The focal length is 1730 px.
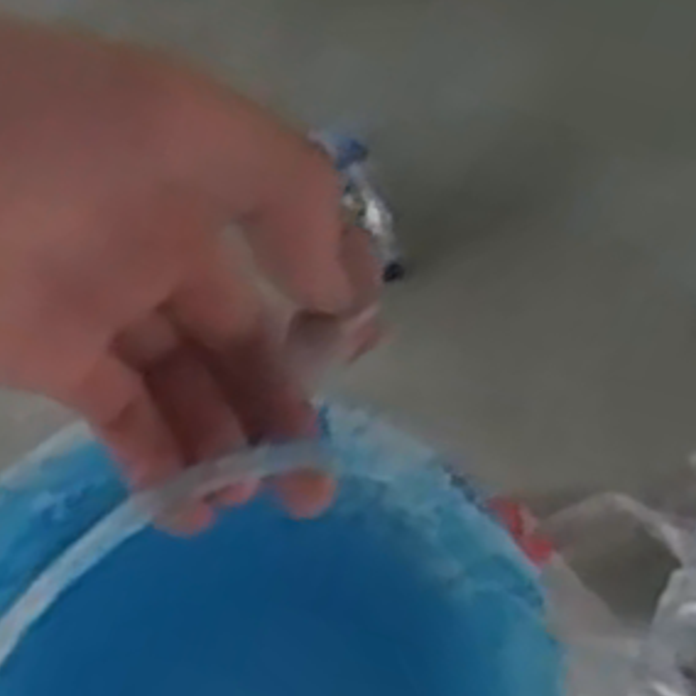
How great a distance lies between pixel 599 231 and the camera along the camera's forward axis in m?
1.872

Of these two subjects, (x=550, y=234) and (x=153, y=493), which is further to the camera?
(x=550, y=234)

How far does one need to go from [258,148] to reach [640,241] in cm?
157.5

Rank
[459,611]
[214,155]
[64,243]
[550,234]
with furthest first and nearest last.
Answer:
[550,234], [459,611], [64,243], [214,155]

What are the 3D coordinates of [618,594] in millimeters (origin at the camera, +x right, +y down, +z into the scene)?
(252, 229, 1605)

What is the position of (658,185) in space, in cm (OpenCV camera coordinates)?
(33.2, -17.4, 186.6)

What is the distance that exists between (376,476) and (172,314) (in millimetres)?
147

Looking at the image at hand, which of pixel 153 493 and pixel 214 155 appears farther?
pixel 153 493

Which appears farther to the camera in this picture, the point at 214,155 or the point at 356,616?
the point at 356,616

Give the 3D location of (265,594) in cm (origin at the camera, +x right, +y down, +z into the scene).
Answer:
(-2.8, 8.5, 59.7)

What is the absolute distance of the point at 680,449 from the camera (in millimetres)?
1716

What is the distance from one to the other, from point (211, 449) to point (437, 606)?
21.2 cm

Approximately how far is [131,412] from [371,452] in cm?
14.8

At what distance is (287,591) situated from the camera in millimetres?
595

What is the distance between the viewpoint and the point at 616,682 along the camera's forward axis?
1.380 metres

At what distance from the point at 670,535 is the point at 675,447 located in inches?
6.61

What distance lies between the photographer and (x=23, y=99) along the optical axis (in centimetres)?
30.7

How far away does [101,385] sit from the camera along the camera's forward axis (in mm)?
387

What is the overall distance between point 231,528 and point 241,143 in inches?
11.81

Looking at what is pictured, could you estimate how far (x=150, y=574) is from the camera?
59.8 centimetres

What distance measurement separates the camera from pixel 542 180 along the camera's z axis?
1.921 meters

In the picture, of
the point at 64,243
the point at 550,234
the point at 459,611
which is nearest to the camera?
the point at 64,243

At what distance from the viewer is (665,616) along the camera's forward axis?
4.601ft
